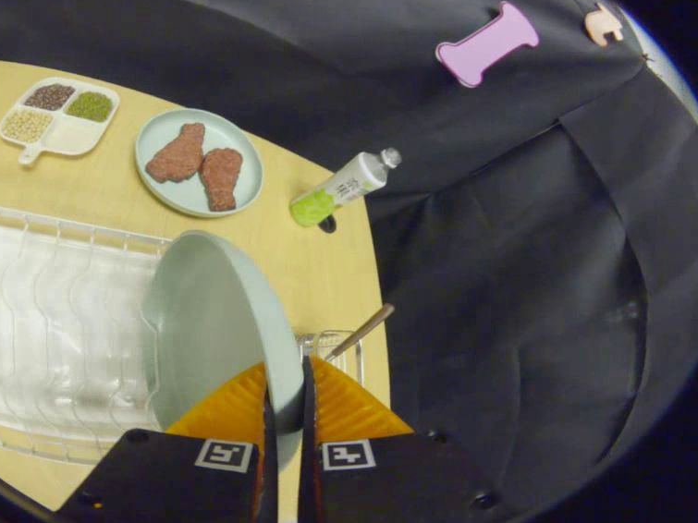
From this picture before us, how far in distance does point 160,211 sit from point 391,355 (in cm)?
88.0

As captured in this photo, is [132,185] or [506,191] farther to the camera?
[506,191]

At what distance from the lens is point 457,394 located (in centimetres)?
80.2

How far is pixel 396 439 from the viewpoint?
7.3 centimetres

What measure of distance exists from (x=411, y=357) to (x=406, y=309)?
187 mm

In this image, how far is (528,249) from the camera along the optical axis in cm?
75.2

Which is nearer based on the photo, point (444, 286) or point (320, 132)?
point (320, 132)

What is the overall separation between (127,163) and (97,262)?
18.1 centimetres

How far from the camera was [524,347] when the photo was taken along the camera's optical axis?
0.712m

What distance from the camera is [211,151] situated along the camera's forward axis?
0.395m

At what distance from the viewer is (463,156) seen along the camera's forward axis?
80.7 centimetres

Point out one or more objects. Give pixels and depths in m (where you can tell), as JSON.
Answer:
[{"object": "pale green round ceramic plate", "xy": [210, 320]}, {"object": "white wire dish rack", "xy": [6, 320]}, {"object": "light wooden table", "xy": [330, 273], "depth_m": 0.537}]

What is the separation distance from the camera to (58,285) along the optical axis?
0.195 meters

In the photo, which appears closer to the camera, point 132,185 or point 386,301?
point 132,185

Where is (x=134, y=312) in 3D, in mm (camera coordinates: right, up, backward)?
(-228, -69, -258)

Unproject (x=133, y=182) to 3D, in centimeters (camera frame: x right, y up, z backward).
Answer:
(-28.4, 12.1, -30.9)

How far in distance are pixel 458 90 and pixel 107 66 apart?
2.458 ft

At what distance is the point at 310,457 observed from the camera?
67 mm
